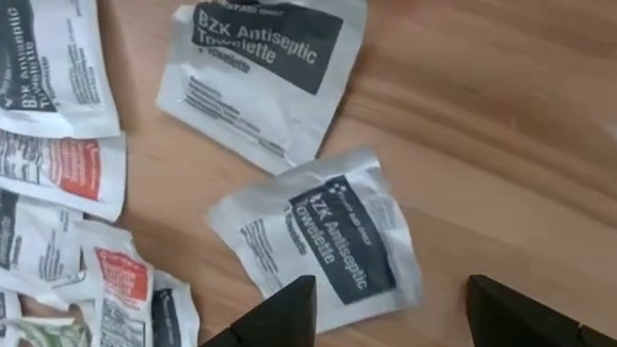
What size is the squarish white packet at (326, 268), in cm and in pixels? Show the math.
Real span ≈ 4.7 cm
Endpoints: (286, 171), (350, 323)
Span in the image = sqrt((350 - 286)^2 + (323 - 171)^2) = 165 px
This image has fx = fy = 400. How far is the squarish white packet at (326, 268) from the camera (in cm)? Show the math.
Distance = focal length * real span / span in the image = 400 * 4.7 / 165 = 11.4 cm
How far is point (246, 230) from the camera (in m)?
0.120
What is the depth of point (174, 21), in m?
0.107
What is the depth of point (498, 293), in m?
0.091
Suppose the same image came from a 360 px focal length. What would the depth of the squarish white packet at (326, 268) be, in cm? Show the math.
Distance = focal length * real span / span in the image = 360 * 4.7 / 165 = 10.3 cm
